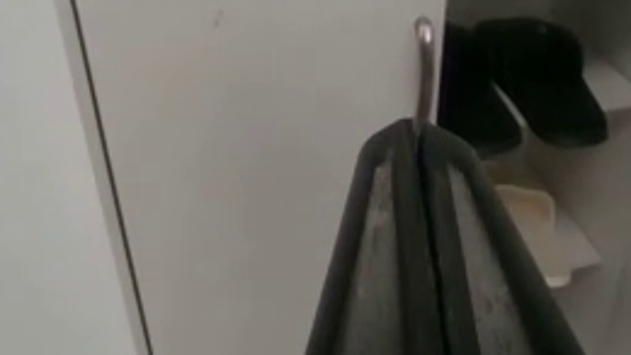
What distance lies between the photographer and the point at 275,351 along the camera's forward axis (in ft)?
2.230

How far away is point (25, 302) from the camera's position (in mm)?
942

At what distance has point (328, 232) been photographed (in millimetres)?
612

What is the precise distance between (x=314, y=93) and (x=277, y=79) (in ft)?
0.095

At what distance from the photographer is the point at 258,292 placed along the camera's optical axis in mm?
628

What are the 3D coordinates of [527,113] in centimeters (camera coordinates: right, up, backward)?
(18.8, 5.7, -69.5)

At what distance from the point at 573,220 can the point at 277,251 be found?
0.432m

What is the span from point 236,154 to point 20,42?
328mm

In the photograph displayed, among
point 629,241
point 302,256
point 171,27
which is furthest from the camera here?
point 629,241

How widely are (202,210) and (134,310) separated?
94 mm

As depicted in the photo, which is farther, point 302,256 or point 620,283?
point 620,283

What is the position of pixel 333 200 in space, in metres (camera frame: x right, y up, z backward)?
(0.014, -0.017, -0.593)

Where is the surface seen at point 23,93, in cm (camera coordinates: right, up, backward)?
(-28.3, 8.1, -78.7)

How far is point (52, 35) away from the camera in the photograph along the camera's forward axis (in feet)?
2.499

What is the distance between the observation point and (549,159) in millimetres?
915

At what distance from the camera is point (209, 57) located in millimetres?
492

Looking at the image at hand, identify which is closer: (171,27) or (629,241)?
(171,27)

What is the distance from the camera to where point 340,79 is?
1.745 ft

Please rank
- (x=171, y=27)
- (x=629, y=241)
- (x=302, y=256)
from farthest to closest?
(x=629, y=241) > (x=302, y=256) > (x=171, y=27)

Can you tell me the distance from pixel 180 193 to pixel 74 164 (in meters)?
0.335

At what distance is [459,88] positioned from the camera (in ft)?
2.297

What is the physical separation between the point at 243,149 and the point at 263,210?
0.058 meters
